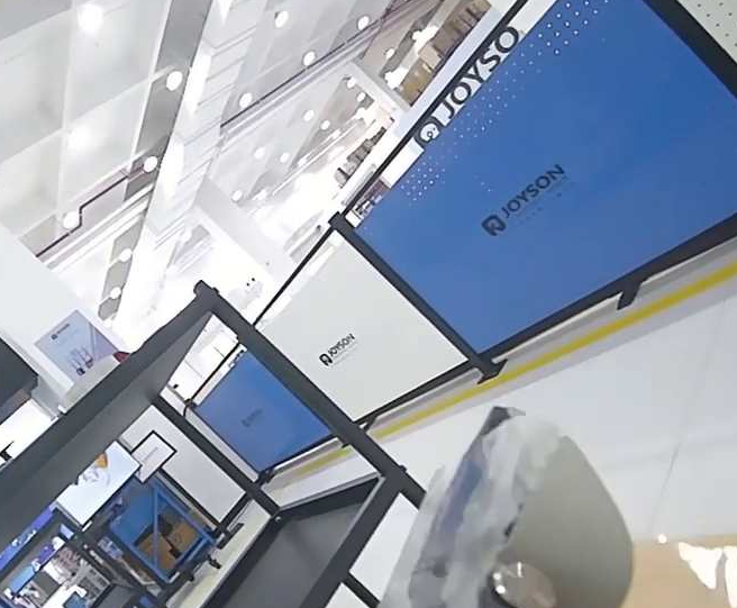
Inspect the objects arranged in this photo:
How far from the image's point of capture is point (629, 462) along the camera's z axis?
1.674 metres

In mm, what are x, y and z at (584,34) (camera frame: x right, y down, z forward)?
(652, -826, 2053)

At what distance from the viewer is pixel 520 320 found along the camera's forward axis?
106.81 inches

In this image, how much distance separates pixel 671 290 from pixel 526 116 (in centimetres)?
83.4

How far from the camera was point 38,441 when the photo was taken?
1.574 feet

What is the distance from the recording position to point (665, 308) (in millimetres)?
2271

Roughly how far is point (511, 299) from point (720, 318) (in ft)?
2.753

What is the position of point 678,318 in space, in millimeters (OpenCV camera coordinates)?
(1008, 79, 2145)

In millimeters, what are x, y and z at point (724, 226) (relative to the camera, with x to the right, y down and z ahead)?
(1162, -233, 2210)

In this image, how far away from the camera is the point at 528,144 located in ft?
7.534

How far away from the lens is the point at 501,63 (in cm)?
218.6

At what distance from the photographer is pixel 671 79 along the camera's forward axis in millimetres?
2038

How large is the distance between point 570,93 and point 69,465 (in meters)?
2.061

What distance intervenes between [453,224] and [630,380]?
942mm

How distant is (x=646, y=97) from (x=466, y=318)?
3.706 ft

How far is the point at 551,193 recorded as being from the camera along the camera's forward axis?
2.369 meters

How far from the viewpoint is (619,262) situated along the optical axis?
7.896 ft
